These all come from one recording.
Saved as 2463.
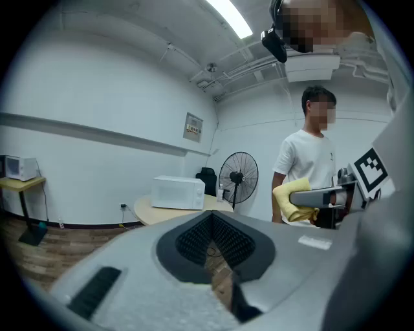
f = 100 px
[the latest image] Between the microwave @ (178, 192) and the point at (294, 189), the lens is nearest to the point at (294, 189).
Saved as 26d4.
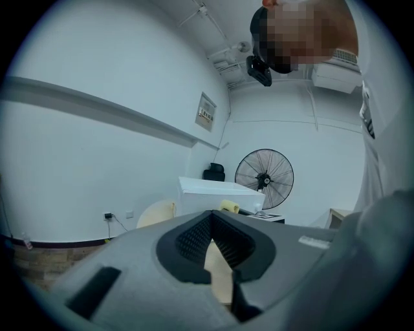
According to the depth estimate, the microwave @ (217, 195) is 0.38 m from the camera.
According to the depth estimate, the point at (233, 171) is 1.91 m from the camera.
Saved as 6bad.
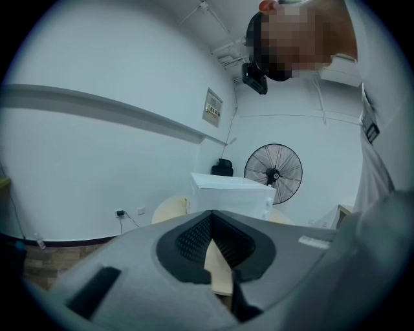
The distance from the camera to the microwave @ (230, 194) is 0.39 m.
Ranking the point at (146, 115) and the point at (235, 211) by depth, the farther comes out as the point at (146, 115).
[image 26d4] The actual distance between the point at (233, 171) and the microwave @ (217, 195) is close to 1.60 m.
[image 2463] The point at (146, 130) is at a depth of 1.29 m.
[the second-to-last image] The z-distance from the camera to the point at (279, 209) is 1.36 m.
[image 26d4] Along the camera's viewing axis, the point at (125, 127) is 0.76 m out.
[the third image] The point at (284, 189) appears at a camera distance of 1.05 m.
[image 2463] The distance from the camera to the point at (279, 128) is 1.47 m.
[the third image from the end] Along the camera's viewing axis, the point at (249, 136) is 1.86 m out.
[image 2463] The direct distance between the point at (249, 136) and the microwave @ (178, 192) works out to 1.71 m.
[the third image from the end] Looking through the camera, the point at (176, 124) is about 1.67 m away.
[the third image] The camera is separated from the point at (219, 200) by 0.38 m.
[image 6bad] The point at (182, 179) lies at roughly 1.40 m from the camera.
